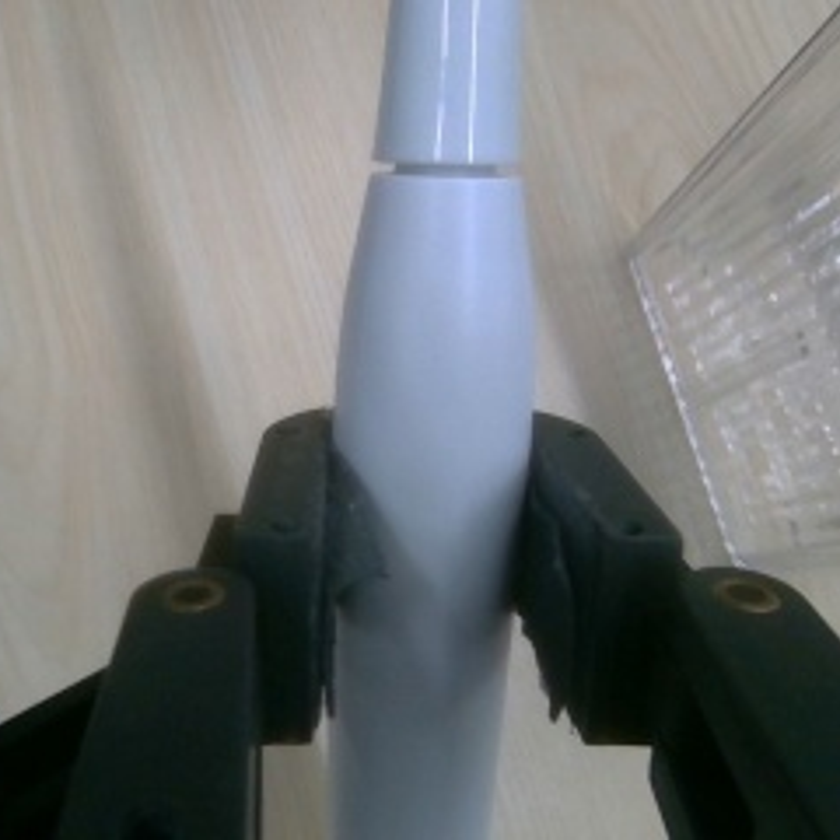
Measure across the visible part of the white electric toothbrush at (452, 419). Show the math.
Actual size ≈ 2.3 cm
Opposite edges: (334, 418), (530, 421)
Size in the image = sqrt((530 - 334)^2 + (421 - 418)^2) = 196 px
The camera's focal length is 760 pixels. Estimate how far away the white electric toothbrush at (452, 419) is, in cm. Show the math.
Distance from the camera = focal length * actual size / size in the image = 760 * 2.3 / 196 = 8.9 cm
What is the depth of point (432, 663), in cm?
9.4
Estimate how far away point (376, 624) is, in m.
0.09
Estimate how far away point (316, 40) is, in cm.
21.6
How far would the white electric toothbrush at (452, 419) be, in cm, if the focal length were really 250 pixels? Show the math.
Distance from the camera = focal length * actual size / size in the image = 250 * 2.3 / 196 = 2.9 cm
